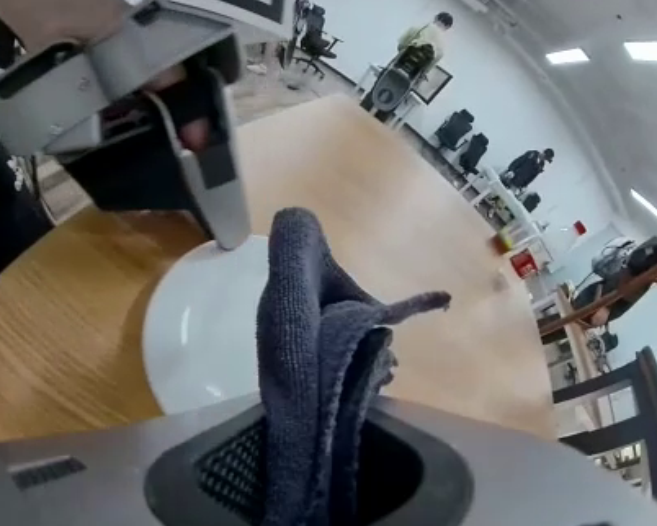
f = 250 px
Based on this photo, what's the distance between the cloth at column 309, row 327 and the plate at column 193, row 327 in cm? About 9.3 cm.
At what distance from the camera does the cloth at column 309, row 327 appear in cm? About 8.2 cm.
Straight-line distance, the point at column 513, row 89 to the point at column 330, row 79 in cm? About 365.2 cm.
